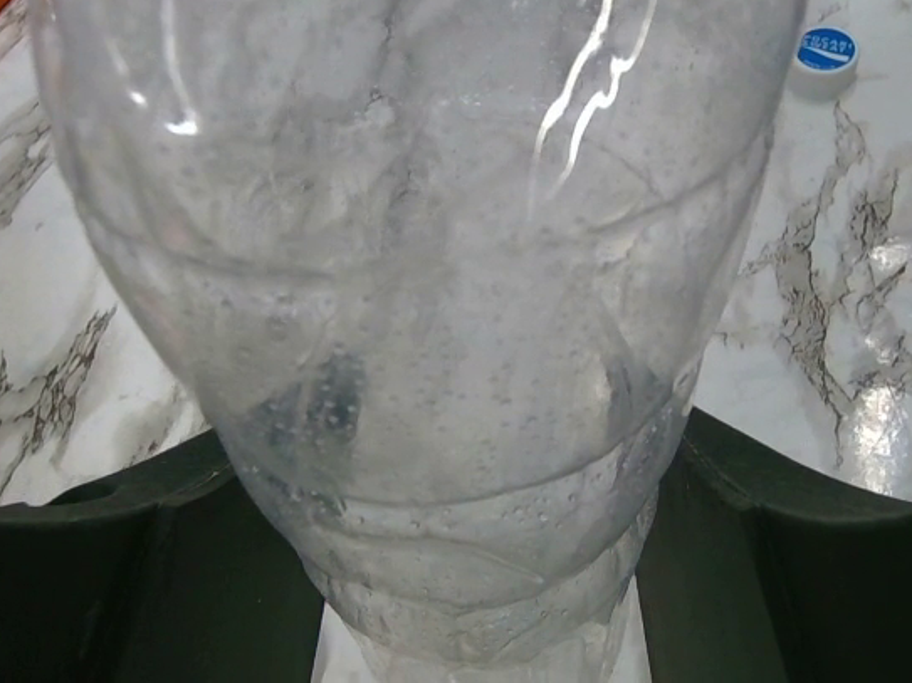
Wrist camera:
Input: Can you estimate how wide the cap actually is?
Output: 2.6 cm
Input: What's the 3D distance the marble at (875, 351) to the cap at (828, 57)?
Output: 13.0 cm
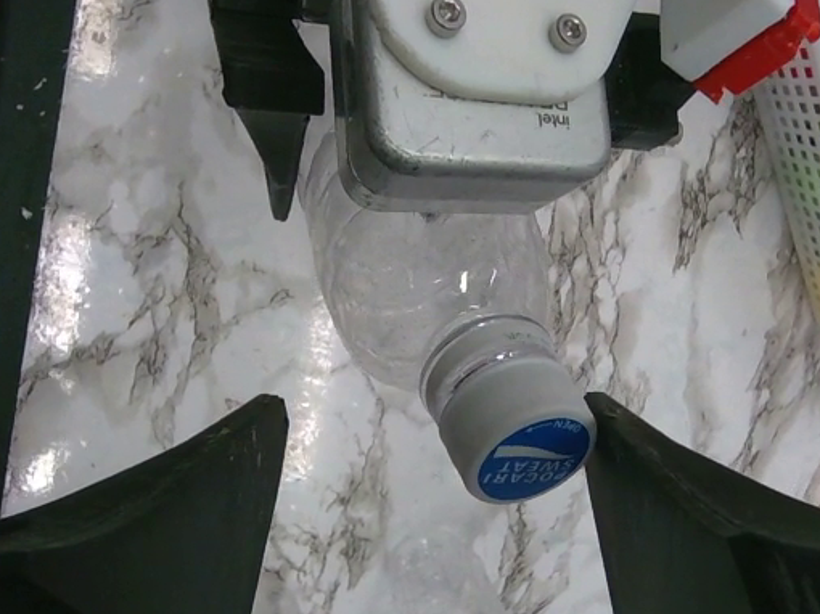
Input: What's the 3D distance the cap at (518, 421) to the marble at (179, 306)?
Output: 28.5 cm
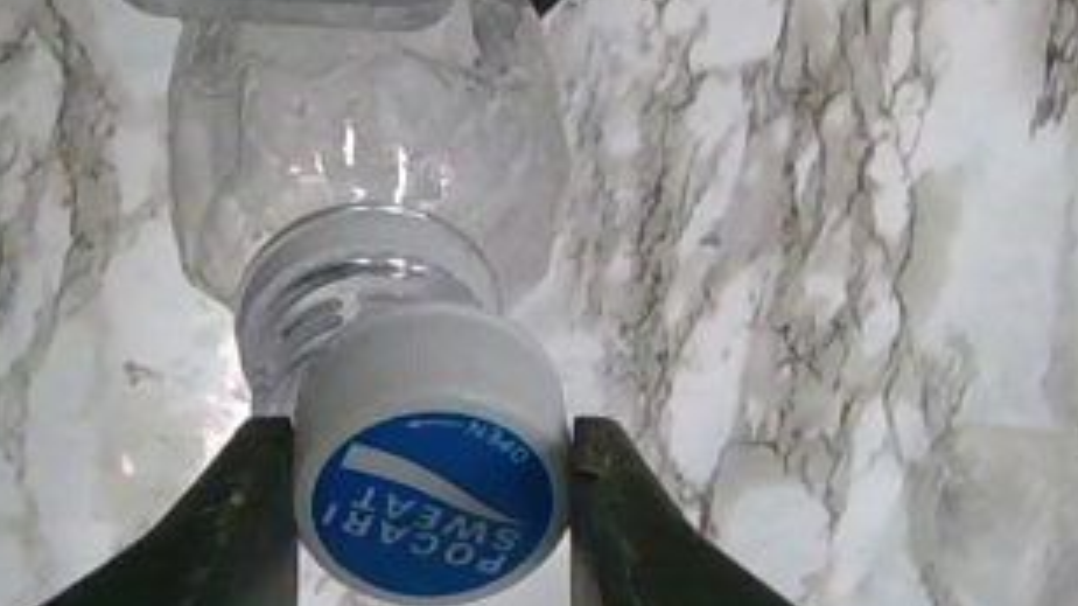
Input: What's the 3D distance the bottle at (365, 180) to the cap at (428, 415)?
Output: 4.7 cm
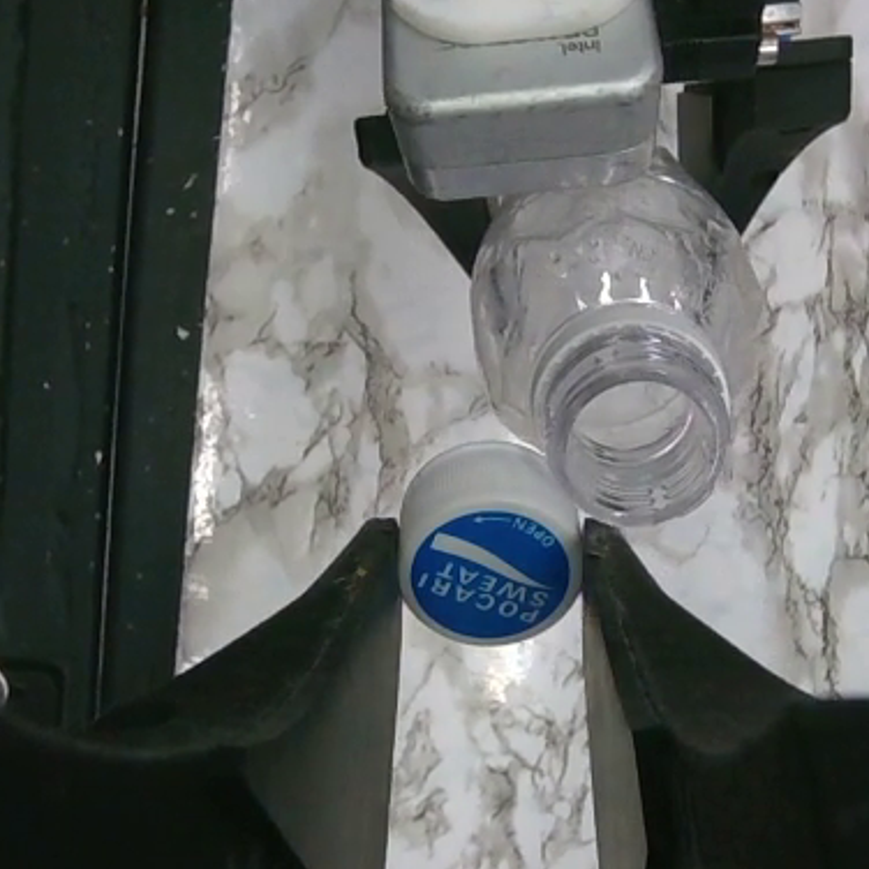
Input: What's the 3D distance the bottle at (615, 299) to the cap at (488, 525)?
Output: 4.4 cm
